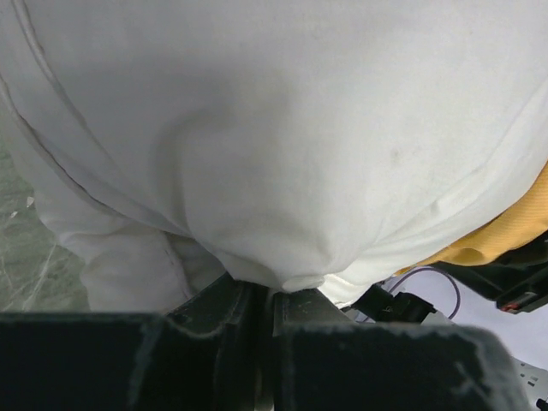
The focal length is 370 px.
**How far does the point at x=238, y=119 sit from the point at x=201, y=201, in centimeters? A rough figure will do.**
Around 3 centimeters.

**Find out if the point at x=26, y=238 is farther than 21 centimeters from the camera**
yes

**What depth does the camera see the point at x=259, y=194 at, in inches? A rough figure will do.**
Close to 4 inches.

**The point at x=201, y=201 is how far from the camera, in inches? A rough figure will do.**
About 4 inches.

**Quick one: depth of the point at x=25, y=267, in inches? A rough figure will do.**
About 11 inches from the camera.

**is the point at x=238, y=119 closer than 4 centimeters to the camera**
no

